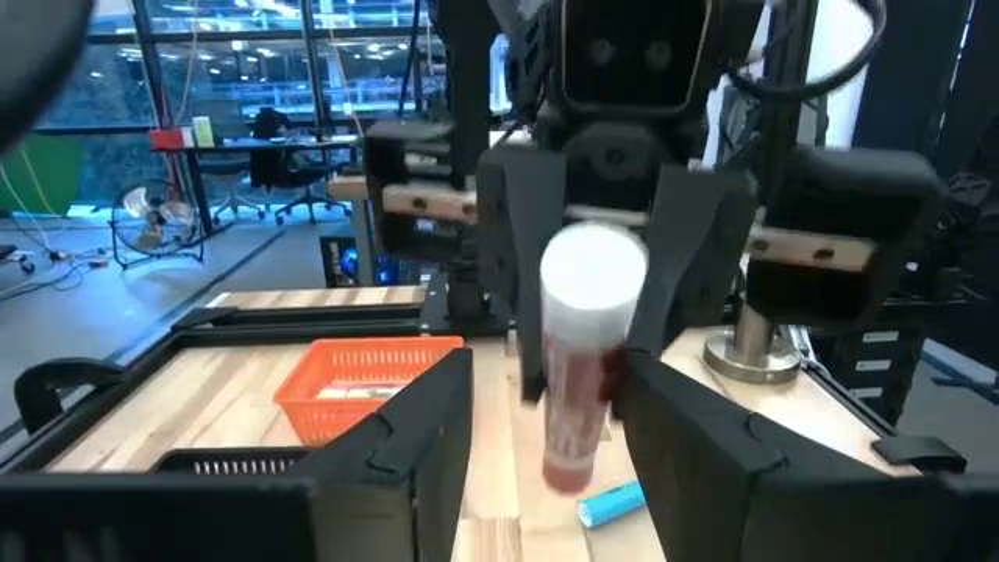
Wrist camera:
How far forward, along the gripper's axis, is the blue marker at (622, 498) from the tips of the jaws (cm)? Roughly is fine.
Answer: 19
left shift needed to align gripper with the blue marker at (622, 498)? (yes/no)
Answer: No.
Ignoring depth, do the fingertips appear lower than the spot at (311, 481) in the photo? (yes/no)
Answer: No.
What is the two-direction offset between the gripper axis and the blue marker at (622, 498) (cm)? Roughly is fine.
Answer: 7 to the right / 21 down
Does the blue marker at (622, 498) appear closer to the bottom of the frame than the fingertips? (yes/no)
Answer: Yes.
